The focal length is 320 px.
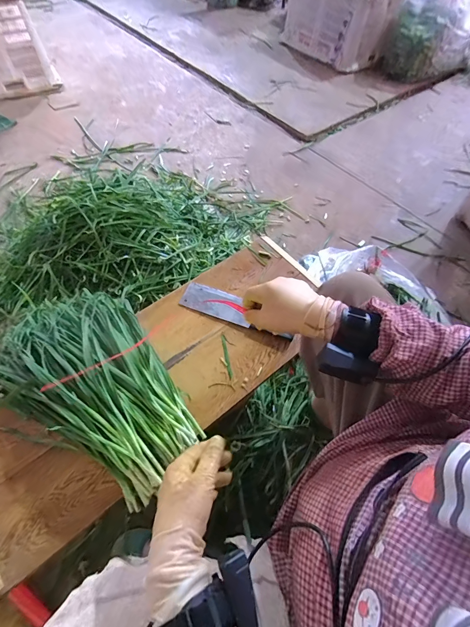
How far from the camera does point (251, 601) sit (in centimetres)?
30.6

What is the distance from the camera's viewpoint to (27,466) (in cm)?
55.4

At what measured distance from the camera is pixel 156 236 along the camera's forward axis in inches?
39.54

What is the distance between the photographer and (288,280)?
17.81 inches

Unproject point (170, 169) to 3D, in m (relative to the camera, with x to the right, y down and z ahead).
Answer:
(-0.282, -0.629, 1.401)

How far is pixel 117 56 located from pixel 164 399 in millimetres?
2390

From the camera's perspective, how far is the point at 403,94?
204.6 centimetres

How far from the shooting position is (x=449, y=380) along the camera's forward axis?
0.375 meters

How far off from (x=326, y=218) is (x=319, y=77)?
151.6cm

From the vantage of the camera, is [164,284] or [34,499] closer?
[34,499]

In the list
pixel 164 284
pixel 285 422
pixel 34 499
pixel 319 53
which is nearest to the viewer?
pixel 34 499

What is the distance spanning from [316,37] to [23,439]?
282.9cm

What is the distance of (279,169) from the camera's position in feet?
4.795

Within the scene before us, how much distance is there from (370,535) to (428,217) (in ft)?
4.509

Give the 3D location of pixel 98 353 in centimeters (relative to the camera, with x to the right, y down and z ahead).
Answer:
(-25.9, 7.6, 60.5)

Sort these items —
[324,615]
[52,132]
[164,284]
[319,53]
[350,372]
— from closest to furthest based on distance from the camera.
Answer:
[324,615] < [350,372] < [164,284] < [52,132] < [319,53]

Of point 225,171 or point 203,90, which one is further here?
point 203,90

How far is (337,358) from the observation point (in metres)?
0.389

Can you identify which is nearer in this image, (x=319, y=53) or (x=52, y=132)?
(x=52, y=132)

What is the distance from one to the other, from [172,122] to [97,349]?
1.458 meters

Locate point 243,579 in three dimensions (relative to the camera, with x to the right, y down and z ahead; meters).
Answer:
(0.009, 0.260, 0.313)

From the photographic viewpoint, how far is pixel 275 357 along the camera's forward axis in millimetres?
684

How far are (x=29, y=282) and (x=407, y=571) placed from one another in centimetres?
108.1
